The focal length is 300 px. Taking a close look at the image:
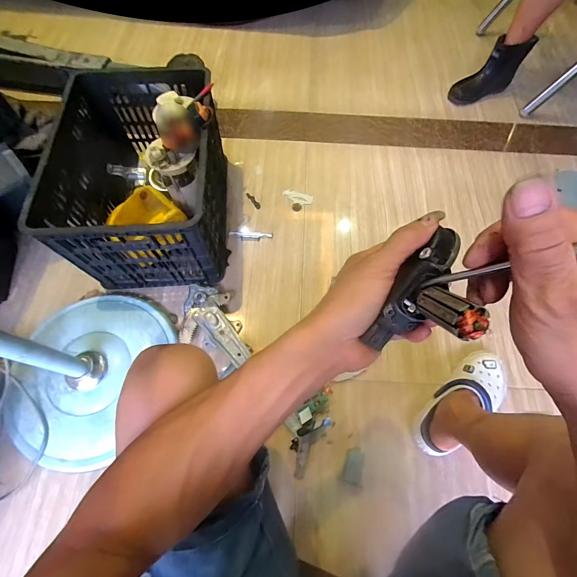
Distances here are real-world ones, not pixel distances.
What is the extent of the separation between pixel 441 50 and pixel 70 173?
4.605ft

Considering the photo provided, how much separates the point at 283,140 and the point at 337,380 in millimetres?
782

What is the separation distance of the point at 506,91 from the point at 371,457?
4.350ft

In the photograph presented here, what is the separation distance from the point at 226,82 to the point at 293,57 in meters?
0.29

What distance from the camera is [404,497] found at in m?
0.64

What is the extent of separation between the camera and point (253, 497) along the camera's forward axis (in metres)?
0.32

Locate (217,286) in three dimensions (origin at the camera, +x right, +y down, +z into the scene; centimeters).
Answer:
(-19.1, -0.5, 81.1)

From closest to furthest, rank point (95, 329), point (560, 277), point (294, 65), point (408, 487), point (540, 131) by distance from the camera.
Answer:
point (560, 277)
point (408, 487)
point (95, 329)
point (540, 131)
point (294, 65)

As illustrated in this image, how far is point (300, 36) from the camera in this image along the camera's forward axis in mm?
1230

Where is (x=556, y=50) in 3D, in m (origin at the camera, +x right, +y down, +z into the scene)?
(1.053, -0.935, 1.181)

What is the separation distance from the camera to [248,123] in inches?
41.30

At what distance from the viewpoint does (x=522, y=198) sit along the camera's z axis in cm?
14.6

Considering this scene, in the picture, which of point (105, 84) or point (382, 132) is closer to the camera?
point (105, 84)

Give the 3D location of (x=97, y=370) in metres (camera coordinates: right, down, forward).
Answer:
(-0.416, 0.178, 0.653)

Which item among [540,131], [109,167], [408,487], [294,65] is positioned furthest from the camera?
[294,65]

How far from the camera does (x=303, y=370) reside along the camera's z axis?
0.23 meters

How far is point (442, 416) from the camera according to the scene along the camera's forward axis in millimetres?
616

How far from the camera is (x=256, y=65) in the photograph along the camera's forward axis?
46.32 inches

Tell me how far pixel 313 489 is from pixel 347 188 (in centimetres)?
81.7

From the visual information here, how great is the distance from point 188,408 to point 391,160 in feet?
3.27

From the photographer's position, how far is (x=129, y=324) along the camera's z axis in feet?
2.42

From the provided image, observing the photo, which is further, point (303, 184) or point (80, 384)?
point (303, 184)

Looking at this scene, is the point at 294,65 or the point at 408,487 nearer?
the point at 408,487
